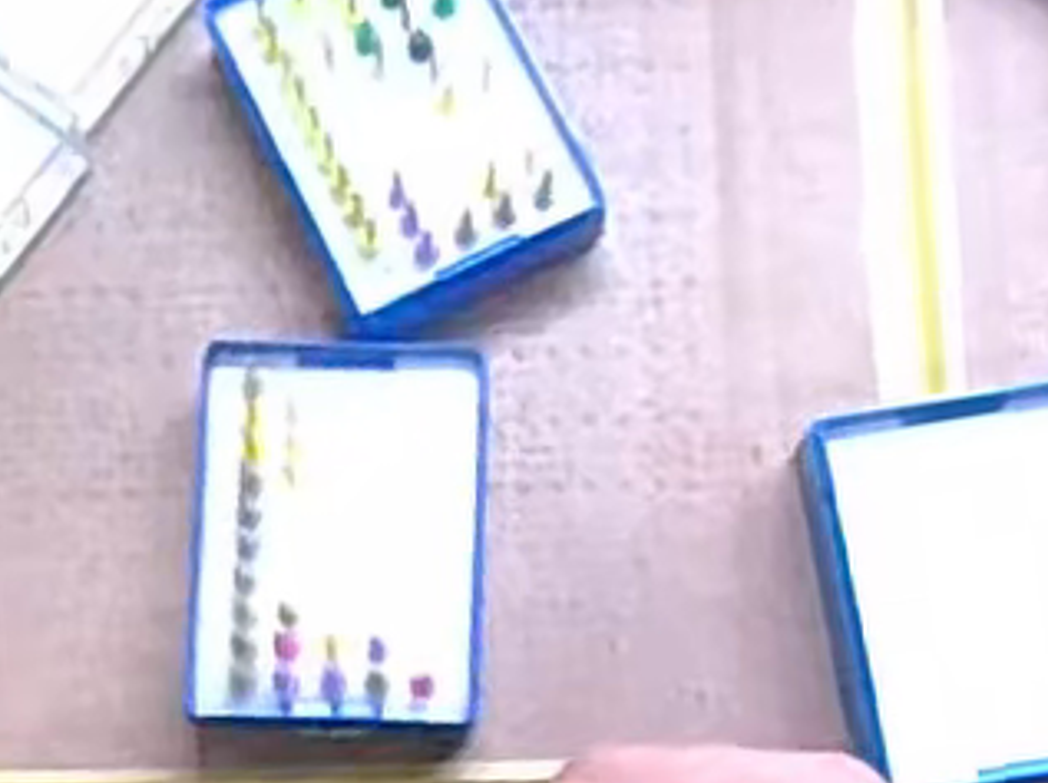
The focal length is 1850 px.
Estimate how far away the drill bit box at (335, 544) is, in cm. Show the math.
Edges: (340, 342), (340, 736)
Actual span ≈ 10.9 cm
Span in the image = 736 - 342 = 394 px
Distance from the camera = focal length × actual span / span in the image = 1850 × 10.9 / 394 = 51.2 cm
